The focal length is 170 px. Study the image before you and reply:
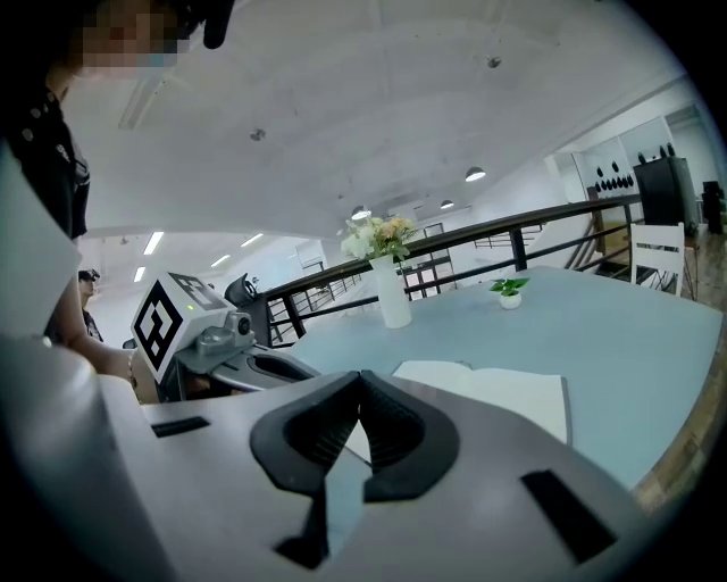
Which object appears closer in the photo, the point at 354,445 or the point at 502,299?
the point at 354,445

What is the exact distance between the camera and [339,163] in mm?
3422

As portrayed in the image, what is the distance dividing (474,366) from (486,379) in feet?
0.14

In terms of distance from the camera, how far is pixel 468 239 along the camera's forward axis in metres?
0.77

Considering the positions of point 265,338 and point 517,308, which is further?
point 265,338

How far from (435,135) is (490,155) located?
1.55m

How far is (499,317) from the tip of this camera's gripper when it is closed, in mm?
461

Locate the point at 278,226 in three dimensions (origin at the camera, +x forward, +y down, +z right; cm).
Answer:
(341.4, -133.7, -186.0)

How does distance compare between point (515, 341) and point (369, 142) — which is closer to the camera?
point (515, 341)

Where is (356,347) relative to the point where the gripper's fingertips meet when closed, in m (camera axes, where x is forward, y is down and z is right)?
(0.398, 0.128, -0.017)

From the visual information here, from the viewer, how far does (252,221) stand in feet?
9.07

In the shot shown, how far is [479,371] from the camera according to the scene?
0.25 meters

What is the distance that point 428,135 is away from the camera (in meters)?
2.99

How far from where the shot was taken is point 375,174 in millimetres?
4019

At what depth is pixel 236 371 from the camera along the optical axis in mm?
109

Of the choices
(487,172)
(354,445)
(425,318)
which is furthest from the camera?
(487,172)

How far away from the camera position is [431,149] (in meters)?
3.40

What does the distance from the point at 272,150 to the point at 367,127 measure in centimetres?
181.2

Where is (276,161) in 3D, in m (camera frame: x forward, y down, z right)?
(2.653, -2.425, -1.680)

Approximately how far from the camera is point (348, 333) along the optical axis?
630mm

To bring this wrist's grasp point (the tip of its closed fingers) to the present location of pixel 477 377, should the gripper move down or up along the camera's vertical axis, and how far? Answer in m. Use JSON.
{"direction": "down", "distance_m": 0.097}

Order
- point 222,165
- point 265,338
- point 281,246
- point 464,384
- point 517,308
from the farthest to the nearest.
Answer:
point 281,246, point 222,165, point 265,338, point 517,308, point 464,384

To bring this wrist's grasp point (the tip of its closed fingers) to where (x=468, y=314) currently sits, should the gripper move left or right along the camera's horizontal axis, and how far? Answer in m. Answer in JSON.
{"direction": "right", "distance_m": 0.322}

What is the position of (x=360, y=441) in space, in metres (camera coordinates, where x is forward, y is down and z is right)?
(0.192, 0.215, -0.004)

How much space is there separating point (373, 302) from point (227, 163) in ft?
10.59

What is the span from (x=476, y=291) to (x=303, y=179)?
4395 mm

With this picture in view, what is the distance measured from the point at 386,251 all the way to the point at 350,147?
380.7 centimetres
